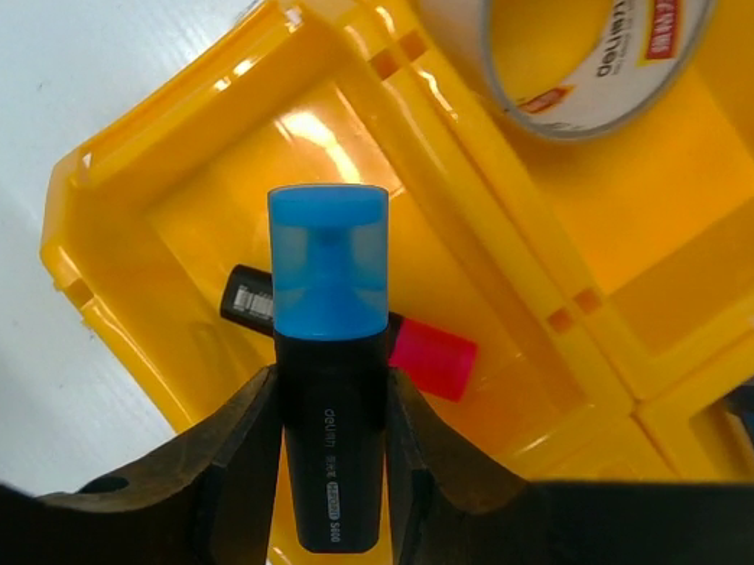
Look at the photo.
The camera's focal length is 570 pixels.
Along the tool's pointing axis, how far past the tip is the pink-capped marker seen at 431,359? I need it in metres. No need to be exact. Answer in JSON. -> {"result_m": 0.05}
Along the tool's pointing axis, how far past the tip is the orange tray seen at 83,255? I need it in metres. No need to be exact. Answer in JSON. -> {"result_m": 0.04}
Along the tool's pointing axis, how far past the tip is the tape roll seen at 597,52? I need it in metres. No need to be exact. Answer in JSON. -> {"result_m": 0.14}
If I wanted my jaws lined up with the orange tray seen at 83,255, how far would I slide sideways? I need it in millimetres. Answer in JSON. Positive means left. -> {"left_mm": 77}
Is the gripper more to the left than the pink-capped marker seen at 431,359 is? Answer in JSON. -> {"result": true}
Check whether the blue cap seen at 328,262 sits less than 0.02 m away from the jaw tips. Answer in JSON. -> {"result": false}
